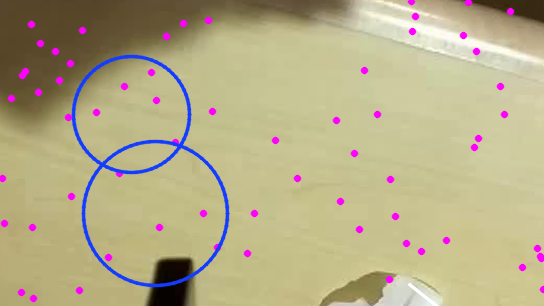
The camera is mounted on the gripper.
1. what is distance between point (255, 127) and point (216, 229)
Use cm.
Around 7.4 cm, point to point.
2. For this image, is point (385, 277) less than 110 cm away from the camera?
yes
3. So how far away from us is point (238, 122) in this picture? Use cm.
45.2 cm from the camera.
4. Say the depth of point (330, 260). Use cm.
Roughly 48.7 cm from the viewpoint.
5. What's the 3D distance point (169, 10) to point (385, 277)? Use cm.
Around 21.3 cm, point to point.
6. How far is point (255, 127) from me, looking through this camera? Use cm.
It's about 45.3 cm away.
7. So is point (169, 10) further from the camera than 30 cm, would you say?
yes
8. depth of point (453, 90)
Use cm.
Estimated at 43.4 cm.
